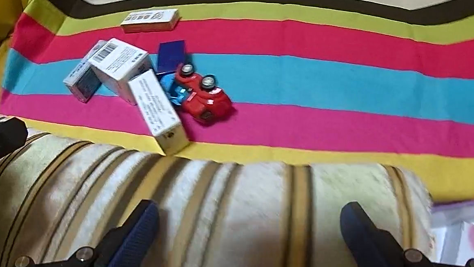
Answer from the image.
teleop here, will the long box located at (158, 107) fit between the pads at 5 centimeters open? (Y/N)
Y
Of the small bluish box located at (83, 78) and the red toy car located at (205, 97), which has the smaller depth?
red toy car
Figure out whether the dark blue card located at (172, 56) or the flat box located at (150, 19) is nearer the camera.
dark blue card
